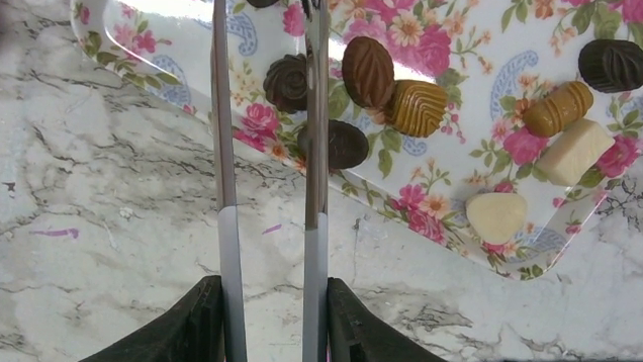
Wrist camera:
Jaw opening for the brown chocolate near x=564, y=106?
1.8 centimeters.

Along the viewing direction, how far away is the brown chocolate near x=564, y=106?
23.1 centimeters.

Calculate the distance from the brown chocolate near x=564, y=106 to the tray near x=486, y=39.
5.5 centimeters.

